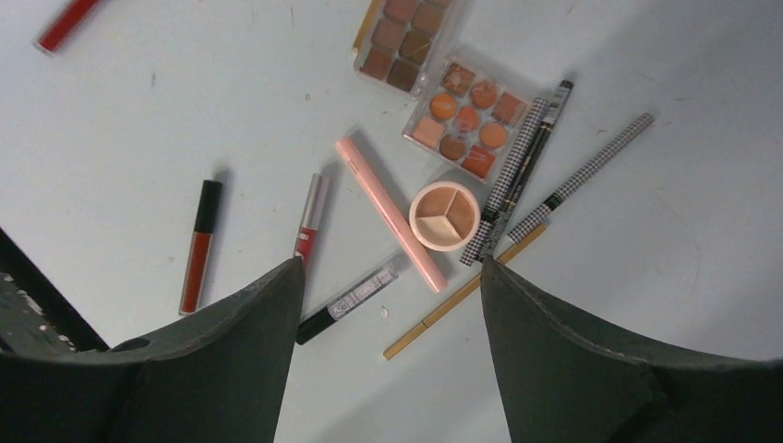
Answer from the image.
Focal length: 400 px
<question>Would the claim 'the round compact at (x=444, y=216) sits to the left of the makeup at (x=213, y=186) from the camera's view' be accurate?</question>
<answer>no</answer>
<question>If the round compact tows the makeup behind it, which way is the pair heading in the image, left or right?</question>
<answer>right</answer>
<question>If the red gloss tube at (x=319, y=184) were removed, would the number of items to the left of the gripper, from the camera's view, go down?</question>
<answer>yes</answer>
<question>To make more packing room between the gripper and the red gloss tube at (x=319, y=184), which direction should the red gloss tube at (x=319, y=184) be pushed, as seen from the camera, right or left?</question>
<answer>left</answer>
